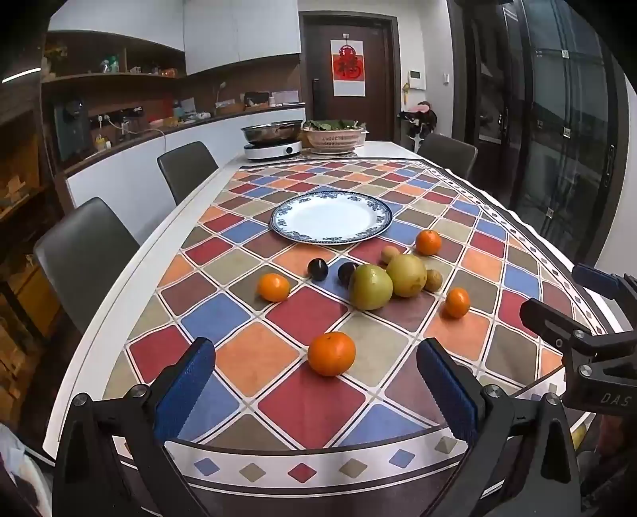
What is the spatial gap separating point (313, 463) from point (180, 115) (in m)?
2.663

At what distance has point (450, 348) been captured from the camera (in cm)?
21.0

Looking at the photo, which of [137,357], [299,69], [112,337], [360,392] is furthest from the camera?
[299,69]

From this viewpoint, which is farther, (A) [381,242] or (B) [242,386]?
(A) [381,242]

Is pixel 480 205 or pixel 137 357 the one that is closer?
pixel 137 357

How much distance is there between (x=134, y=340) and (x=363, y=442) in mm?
274

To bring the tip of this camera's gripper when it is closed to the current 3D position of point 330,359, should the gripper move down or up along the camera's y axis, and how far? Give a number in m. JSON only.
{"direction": "down", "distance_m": 0.037}

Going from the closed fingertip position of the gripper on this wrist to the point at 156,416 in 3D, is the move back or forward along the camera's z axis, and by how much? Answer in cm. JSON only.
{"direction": "back", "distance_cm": 7.8}

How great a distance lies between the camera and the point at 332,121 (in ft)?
3.485

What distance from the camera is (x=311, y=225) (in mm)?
418

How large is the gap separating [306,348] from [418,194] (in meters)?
0.475

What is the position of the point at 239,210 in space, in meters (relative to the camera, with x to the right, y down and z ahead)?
(-0.167, -0.131, 0.505)

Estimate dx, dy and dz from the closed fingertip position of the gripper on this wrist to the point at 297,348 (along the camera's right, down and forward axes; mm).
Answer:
(-17, 41, 97)

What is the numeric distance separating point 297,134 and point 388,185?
525 mm

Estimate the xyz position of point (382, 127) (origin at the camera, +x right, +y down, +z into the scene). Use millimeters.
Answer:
(707, -1532, 2234)

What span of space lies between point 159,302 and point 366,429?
295 mm

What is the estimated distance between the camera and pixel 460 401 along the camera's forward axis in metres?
0.064

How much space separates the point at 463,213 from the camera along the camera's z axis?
45.4cm

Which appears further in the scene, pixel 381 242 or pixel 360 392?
pixel 381 242

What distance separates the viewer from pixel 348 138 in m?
0.847

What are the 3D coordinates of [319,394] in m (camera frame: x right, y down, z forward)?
(0.003, 0.105, 0.189)

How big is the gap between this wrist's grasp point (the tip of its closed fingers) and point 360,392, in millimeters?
97

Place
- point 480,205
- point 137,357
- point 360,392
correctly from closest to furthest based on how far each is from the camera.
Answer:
point 360,392, point 137,357, point 480,205

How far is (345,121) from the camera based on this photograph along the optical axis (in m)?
0.974

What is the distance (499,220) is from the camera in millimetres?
431

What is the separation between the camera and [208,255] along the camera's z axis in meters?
0.371

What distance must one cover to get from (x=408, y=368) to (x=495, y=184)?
1.911 m
